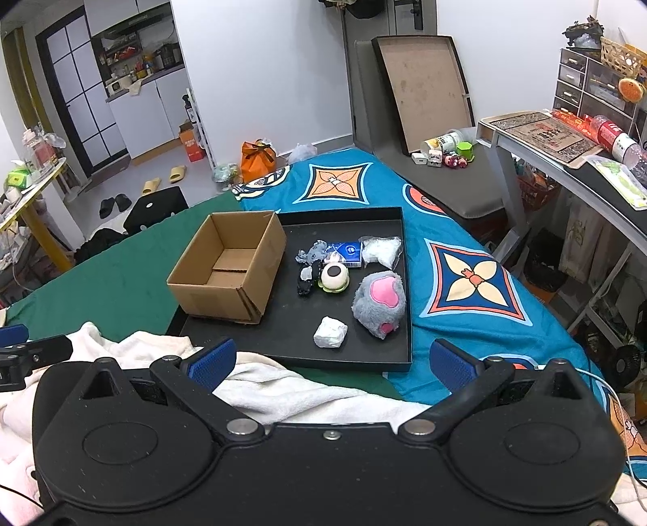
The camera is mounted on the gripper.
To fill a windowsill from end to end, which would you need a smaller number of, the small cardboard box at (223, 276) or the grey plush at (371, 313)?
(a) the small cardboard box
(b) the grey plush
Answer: a
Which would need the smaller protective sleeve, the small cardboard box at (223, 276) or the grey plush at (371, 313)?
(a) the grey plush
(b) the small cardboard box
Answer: a
